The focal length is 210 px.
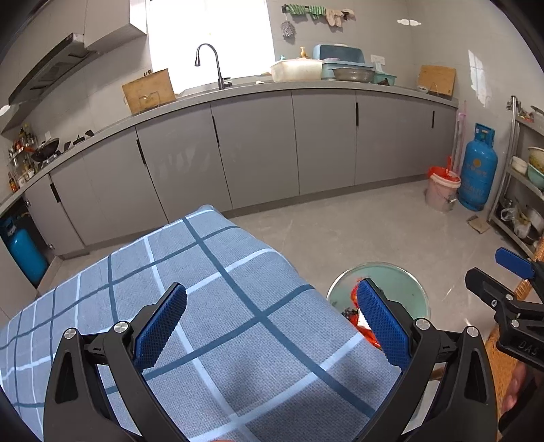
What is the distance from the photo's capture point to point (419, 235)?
0.990 metres

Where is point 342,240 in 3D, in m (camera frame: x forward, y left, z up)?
(1.057, -0.385, -0.089)

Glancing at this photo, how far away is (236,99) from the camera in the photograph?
908 millimetres

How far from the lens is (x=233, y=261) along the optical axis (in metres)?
0.340

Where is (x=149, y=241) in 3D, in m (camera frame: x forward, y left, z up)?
(0.408, 0.265, -0.040)

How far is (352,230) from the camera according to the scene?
1103 mm

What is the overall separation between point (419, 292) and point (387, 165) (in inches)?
48.83

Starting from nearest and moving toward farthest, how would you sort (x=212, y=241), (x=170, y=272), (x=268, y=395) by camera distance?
(x=268, y=395)
(x=170, y=272)
(x=212, y=241)

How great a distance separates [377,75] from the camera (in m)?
1.085

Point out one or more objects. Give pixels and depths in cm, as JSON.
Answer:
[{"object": "blue checked tablecloth", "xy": [211, 306], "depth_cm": 27.4}, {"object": "bowl", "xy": [405, 282], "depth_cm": 37.2}]

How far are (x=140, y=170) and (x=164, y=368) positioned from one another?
1101 millimetres

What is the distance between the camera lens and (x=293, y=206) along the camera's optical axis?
1.356 metres

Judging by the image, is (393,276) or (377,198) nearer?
(393,276)

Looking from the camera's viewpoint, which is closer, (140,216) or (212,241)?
(212,241)

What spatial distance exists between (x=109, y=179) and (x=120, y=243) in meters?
0.496

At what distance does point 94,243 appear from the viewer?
1153 millimetres

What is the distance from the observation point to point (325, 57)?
109.3cm

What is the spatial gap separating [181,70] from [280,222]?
1.348 meters
